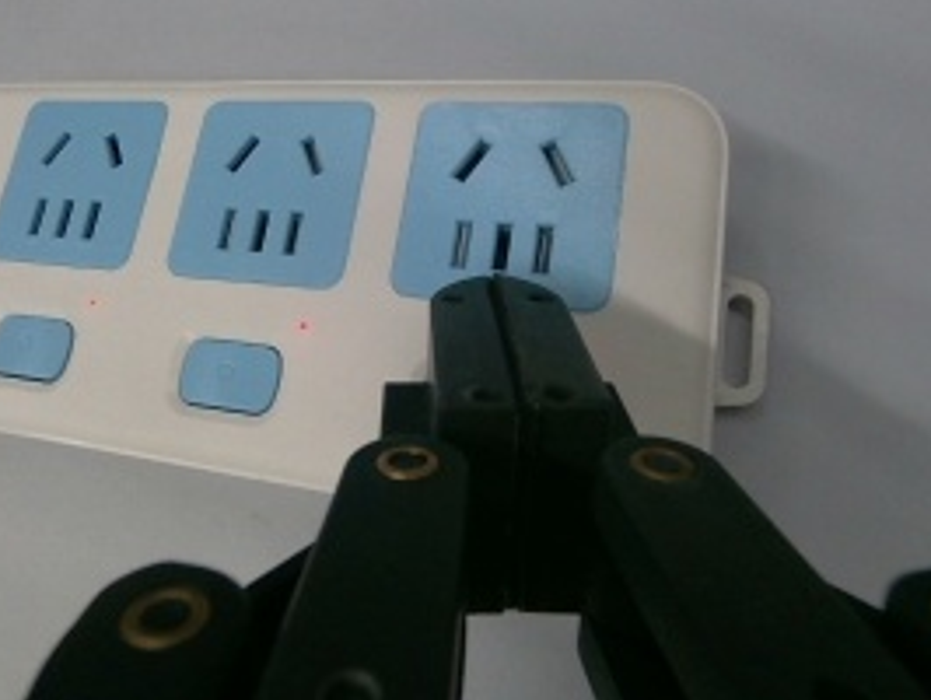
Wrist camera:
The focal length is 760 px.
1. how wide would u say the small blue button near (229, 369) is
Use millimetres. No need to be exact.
11
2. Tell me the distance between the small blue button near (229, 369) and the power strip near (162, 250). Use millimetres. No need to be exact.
27
